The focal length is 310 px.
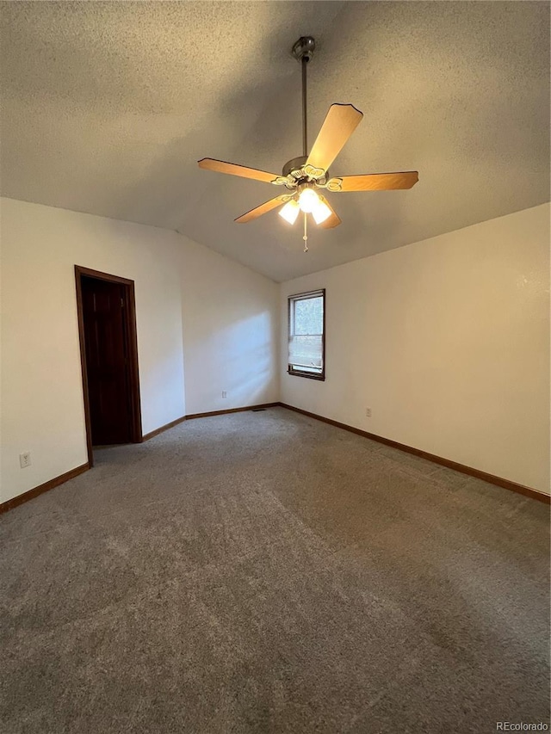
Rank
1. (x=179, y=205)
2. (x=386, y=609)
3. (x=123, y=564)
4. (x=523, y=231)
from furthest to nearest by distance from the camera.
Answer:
1. (x=179, y=205)
2. (x=523, y=231)
3. (x=123, y=564)
4. (x=386, y=609)

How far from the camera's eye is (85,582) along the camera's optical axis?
5.53 feet

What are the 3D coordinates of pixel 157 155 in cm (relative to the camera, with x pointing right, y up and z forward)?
(-94, 169, 246)

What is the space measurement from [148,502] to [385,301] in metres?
3.21

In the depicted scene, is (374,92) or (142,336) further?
(142,336)

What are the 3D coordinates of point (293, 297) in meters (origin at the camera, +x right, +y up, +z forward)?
(0.30, 1.18, 5.22)

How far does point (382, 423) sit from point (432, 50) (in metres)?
3.23

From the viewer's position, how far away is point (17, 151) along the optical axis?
209 centimetres

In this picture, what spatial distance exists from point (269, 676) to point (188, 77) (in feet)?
9.95

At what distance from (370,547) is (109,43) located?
10.4ft

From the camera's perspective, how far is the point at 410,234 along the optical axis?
10.3 ft

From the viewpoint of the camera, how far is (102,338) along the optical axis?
383cm

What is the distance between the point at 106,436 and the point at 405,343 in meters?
3.84

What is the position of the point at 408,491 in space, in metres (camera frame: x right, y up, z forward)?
(1.14, -1.07, 2.63)

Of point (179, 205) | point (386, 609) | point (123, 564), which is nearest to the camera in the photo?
point (386, 609)

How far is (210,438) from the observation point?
402cm

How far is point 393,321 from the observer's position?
356 cm

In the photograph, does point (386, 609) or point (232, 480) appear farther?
point (232, 480)

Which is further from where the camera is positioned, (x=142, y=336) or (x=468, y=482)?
(x=142, y=336)

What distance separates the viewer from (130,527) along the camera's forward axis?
2178mm

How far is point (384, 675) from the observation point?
1225mm

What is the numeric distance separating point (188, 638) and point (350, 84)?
10.2 feet

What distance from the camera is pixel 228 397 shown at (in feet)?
17.3
